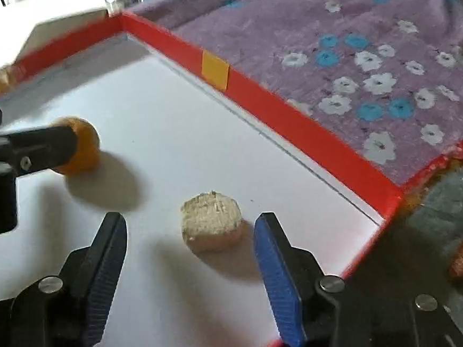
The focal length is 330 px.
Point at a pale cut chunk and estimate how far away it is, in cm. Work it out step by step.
Location: (213, 225)
Endpoints: (181, 225), (241, 217)
Apparent span = sqrt((241 - 181)^2 + (225 - 217)^2) = 61 px
True span: about 2.6 cm
Depth = focal length * true span / apparent span = 330 * 2.6 / 61 = 14.1 cm
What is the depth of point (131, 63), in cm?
25.3
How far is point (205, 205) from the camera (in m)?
0.142
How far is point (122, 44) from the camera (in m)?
0.274
